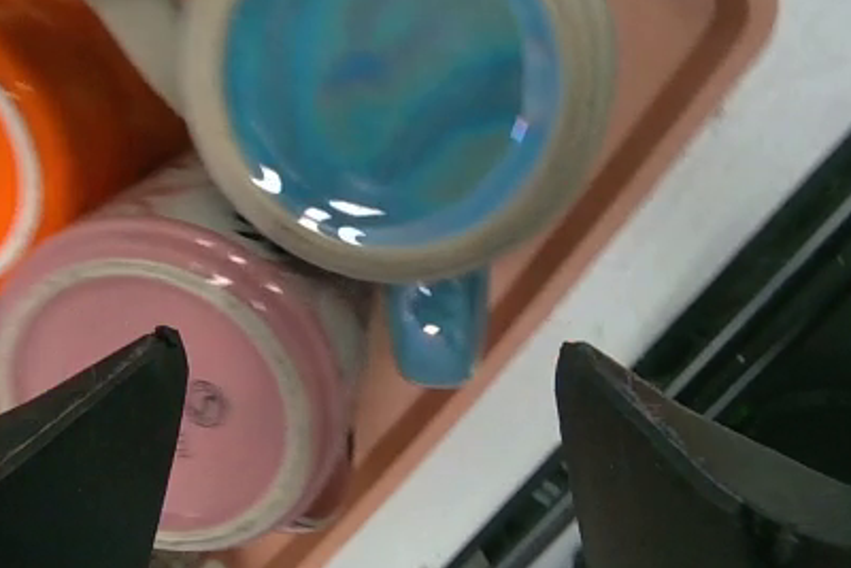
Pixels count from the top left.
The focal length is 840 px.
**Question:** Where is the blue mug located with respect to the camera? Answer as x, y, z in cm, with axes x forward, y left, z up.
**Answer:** (16.0, 0.0, 4.0)

